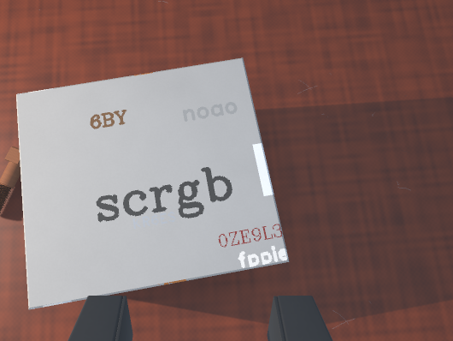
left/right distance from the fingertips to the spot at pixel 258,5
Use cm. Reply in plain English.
4.5 cm to the right to line up with the spot at pixel 258,5.
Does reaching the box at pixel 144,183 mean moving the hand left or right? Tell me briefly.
The box? left.
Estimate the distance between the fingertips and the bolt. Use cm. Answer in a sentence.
I'd put it at 19.2 cm.
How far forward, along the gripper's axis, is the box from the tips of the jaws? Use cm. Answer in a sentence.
That'd be 8.0 cm.
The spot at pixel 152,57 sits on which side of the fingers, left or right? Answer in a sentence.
Pretty sure it's left.
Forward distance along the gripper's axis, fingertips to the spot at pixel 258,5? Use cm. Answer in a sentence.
The spot at pixel 258,5 is 24.4 cm ahead.
